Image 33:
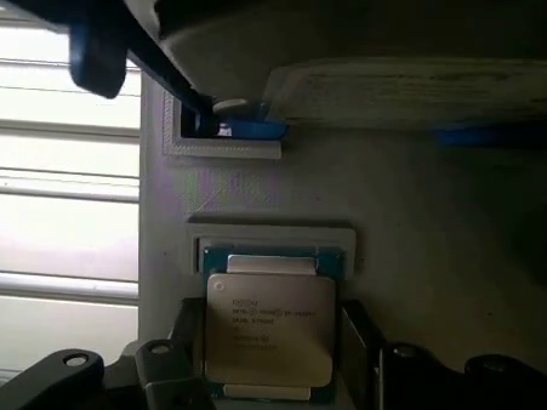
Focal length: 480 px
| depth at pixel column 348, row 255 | 16.4 cm. |
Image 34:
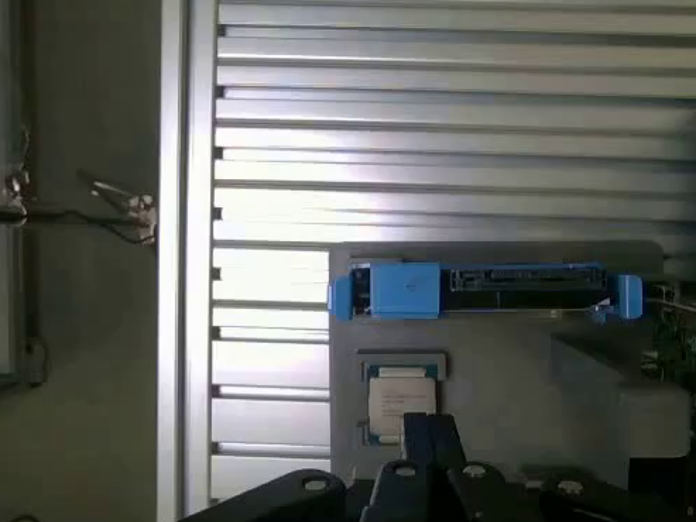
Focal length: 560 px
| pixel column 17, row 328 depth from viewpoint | 116.7 cm. |
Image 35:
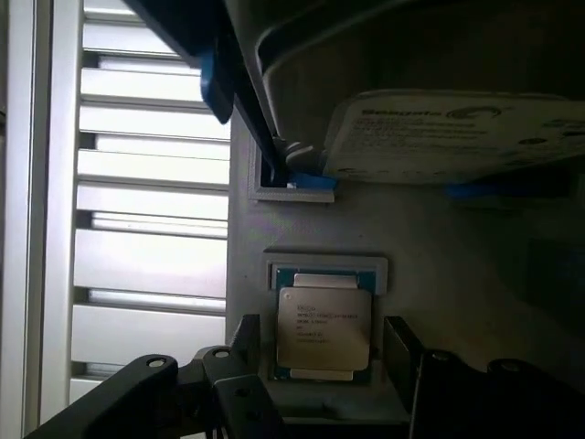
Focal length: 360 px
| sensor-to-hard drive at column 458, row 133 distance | 7.0 cm. |
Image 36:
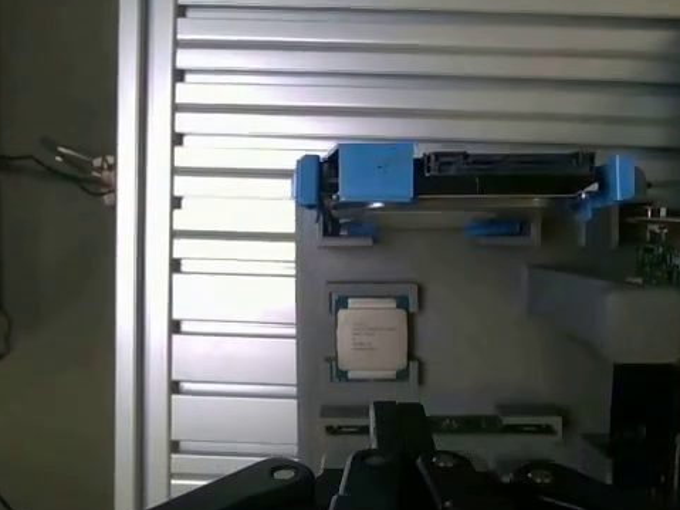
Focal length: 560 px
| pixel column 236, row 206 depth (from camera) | 35.7 cm. |
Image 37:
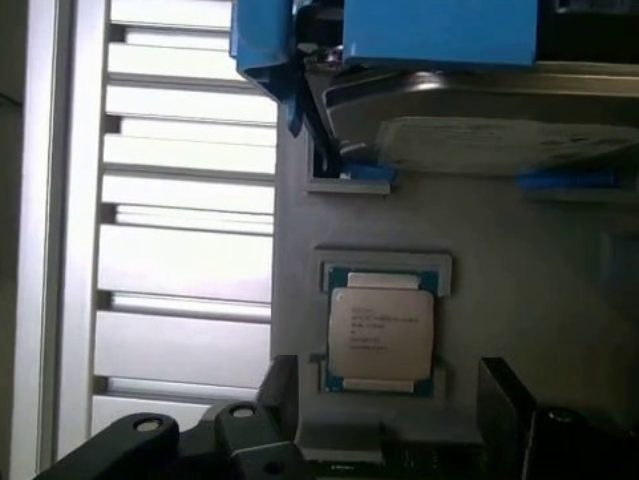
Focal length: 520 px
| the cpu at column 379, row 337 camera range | 21.4 cm. |
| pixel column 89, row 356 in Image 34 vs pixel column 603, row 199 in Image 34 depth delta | 88.7 cm. |
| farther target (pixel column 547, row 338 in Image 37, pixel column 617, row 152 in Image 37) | Pixel column 547, row 338 in Image 37. |
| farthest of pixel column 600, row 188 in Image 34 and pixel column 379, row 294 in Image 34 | Pixel column 600, row 188 in Image 34. |
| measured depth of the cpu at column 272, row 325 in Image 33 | 14.7 cm. |
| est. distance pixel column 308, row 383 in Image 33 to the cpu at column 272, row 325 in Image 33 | 2.1 cm. |
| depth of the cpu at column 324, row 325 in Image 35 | 16.2 cm. |
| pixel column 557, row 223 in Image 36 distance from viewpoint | 34.1 cm. |
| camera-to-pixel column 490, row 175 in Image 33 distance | 17.3 cm. |
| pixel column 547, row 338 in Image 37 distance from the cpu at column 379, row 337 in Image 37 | 7.5 cm. |
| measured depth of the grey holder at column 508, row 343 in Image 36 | 34.6 cm. |
